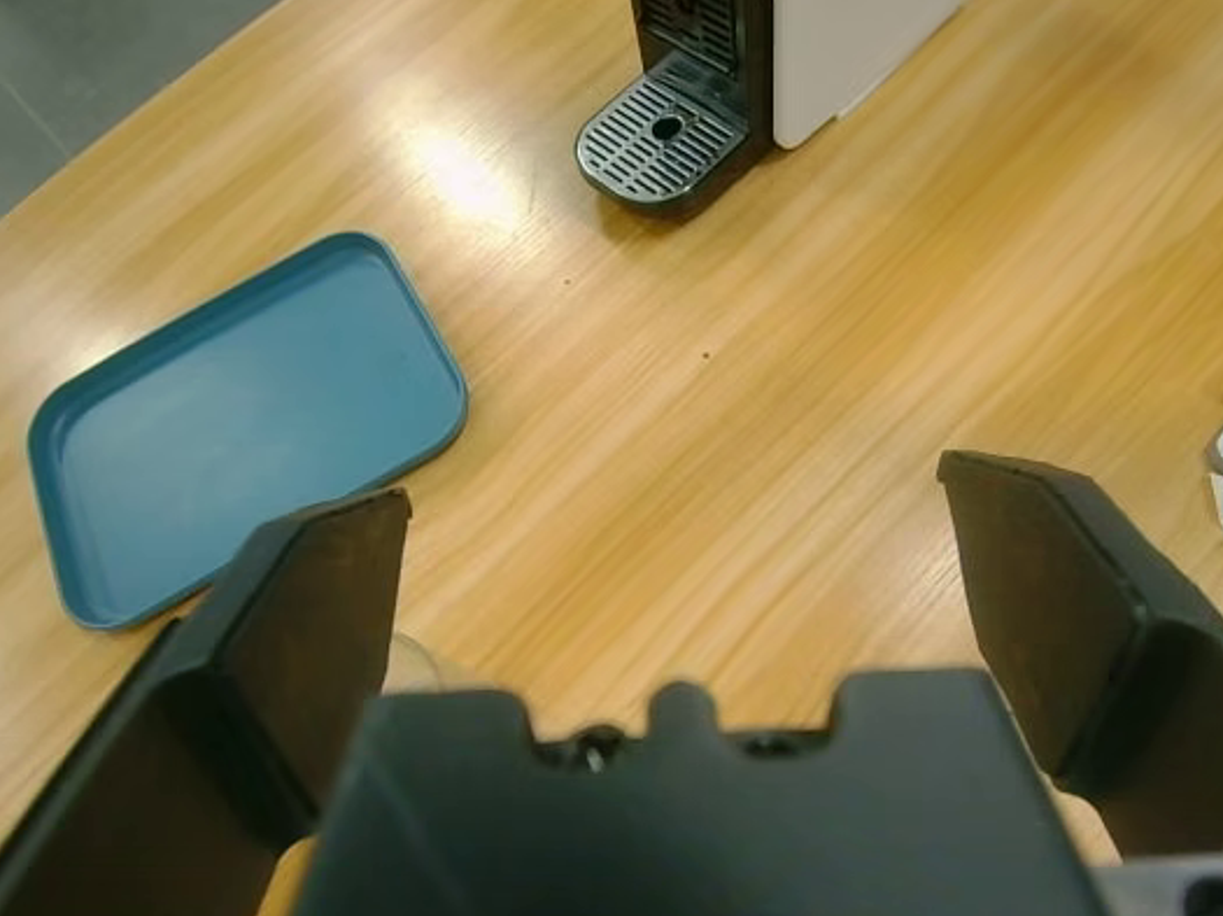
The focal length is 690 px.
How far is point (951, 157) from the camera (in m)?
0.397
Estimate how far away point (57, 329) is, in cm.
43.7
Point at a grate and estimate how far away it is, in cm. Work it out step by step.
Location: (653, 143)
Edge pixels: (608, 189), (694, 103)
Span in pixels = √((694 - 608)² + (189 - 103)²) = 122 px
Physical span ≈ 7.3 cm
Depth = focal length · physical span / span in pixels = 690 · 7.3 / 122 = 41.3 cm
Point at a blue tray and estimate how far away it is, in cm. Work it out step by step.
Location: (306, 383)
Edge pixels: (48, 533), (427, 317)
Span in pixels = √((427 - 48)² + (533 - 317)²) = 436 px
Physical span ≈ 24.3 cm
Depth = focal length · physical span / span in pixels = 690 · 24.3 / 436 = 38.5 cm
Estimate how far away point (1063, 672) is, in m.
0.087
